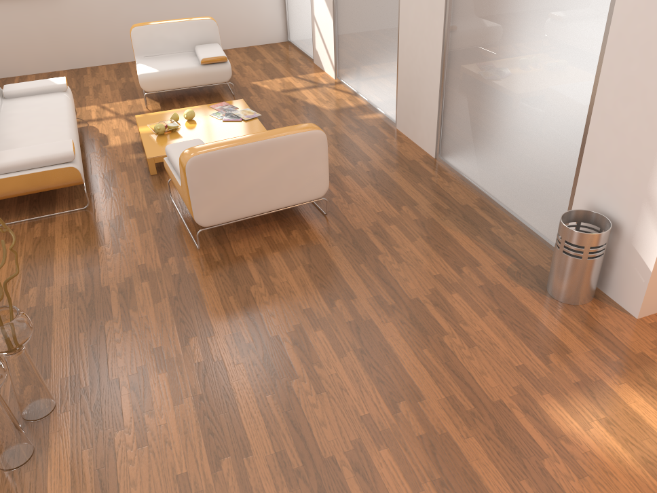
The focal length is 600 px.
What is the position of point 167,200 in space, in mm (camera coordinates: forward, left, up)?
(4378, 1167, 333)

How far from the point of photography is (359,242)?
12.5 feet

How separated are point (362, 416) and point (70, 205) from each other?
9.37ft

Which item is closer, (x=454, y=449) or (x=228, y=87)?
(x=454, y=449)

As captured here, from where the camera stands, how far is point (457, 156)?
4.52 meters

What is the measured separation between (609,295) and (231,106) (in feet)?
12.0

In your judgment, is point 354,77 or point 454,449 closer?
point 454,449

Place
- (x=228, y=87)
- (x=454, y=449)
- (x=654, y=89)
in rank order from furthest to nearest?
(x=228, y=87) > (x=654, y=89) > (x=454, y=449)

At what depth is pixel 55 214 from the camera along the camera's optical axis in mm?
4255

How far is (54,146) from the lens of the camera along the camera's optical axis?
4.20m

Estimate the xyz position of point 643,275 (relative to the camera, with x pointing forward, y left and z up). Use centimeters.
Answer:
(301, -157, -14)

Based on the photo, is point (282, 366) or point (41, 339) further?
point (41, 339)

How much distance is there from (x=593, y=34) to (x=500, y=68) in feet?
2.68

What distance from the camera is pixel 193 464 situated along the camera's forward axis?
8.09 feet

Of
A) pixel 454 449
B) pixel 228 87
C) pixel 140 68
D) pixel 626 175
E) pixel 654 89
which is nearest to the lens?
pixel 454 449

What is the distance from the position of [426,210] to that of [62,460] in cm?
266

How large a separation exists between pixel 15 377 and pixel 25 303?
96 centimetres

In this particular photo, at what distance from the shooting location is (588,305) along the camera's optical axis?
3216 millimetres

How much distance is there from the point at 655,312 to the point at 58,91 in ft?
16.6

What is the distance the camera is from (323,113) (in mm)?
5737

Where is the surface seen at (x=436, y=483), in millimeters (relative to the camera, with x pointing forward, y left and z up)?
(2352, -422, -922)

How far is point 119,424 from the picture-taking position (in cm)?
265

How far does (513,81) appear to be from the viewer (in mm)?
3678
